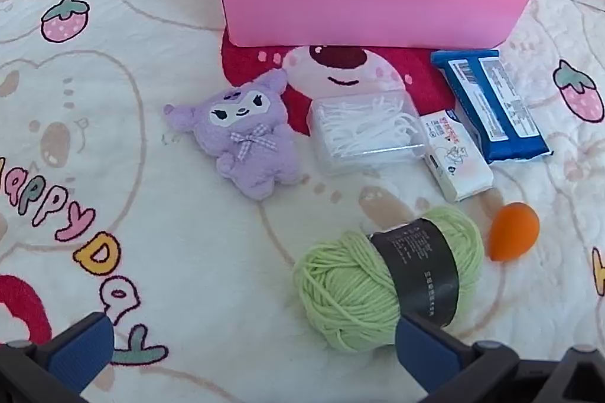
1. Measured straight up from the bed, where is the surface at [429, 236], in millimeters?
Its height is 65mm.
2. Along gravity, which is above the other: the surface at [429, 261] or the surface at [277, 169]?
It's the surface at [429, 261].
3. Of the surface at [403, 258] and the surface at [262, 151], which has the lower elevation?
The surface at [262, 151] is lower.
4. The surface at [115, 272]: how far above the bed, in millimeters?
It's 0mm up.
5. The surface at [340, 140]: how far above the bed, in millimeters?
It's 23mm up.
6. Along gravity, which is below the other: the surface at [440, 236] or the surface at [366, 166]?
The surface at [366, 166] is lower.
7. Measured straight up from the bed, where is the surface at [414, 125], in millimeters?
It's 22mm up.
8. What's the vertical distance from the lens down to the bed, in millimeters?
The camera is at 306mm.
